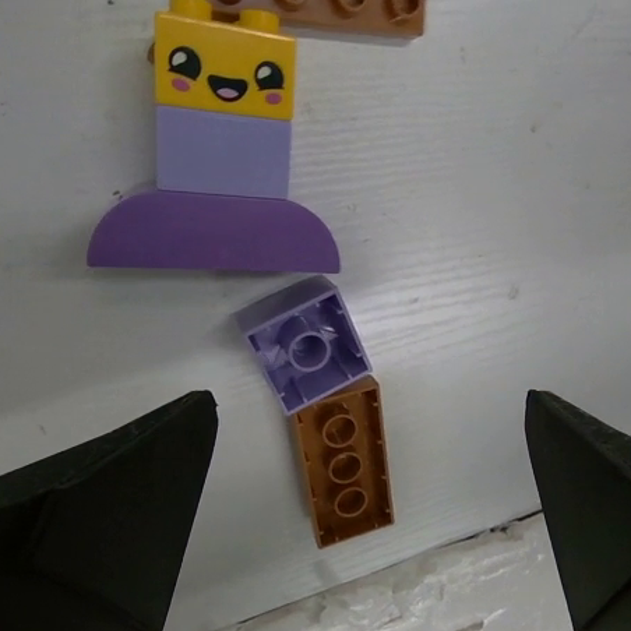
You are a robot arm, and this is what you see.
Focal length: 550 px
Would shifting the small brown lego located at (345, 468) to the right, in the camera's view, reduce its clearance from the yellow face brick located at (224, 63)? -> no
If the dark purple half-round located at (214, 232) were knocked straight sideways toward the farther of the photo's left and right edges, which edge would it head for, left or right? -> right
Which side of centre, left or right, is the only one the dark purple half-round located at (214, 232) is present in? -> left
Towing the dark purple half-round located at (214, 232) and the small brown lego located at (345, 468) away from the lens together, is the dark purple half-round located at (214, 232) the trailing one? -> yes
